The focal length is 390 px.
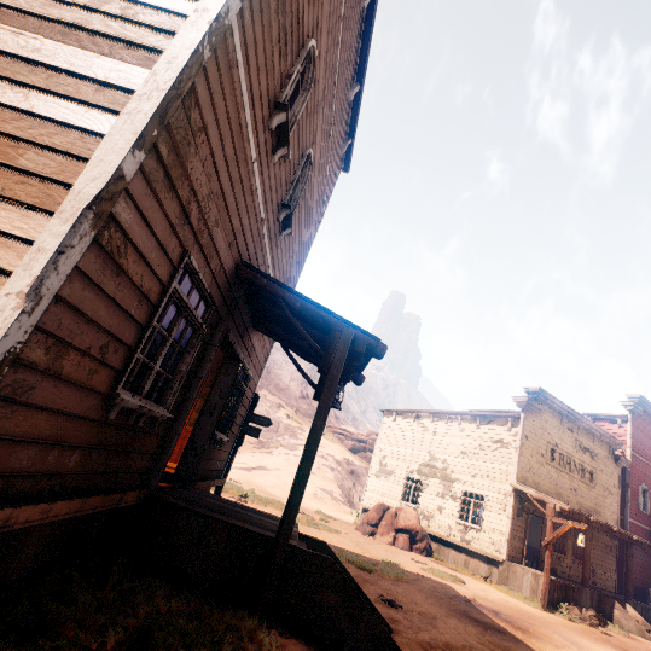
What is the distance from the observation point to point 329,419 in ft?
192

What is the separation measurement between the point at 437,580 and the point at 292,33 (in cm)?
1449

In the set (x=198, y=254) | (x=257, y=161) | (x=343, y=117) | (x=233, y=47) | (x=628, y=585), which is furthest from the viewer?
(x=628, y=585)

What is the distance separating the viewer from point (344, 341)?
518 cm

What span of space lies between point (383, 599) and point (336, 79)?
408 inches

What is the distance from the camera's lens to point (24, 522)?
2.58 metres

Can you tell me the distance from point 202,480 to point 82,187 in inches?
248

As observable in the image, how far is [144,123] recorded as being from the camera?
2.62m

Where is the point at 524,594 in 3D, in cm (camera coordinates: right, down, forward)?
(780, 1055, 1504)

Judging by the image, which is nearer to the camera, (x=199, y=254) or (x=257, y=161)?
(x=199, y=254)

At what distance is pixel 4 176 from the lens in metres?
2.42

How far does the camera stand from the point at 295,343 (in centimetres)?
726

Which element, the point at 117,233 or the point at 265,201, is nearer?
the point at 117,233

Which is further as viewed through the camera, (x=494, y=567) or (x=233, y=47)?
(x=494, y=567)

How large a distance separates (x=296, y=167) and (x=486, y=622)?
1057cm

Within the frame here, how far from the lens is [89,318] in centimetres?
272

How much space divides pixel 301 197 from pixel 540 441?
17.5 metres

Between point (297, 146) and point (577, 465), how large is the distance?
22.1 metres

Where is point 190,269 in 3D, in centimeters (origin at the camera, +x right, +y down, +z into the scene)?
(-143, -59, 412)

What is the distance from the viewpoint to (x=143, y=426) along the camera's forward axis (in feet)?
13.5

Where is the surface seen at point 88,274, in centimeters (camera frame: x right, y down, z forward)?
(-156, -33, 256)

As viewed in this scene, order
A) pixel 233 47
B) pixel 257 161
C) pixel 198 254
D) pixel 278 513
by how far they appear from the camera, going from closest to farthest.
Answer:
1. pixel 233 47
2. pixel 198 254
3. pixel 257 161
4. pixel 278 513

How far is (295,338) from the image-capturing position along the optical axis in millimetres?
7298
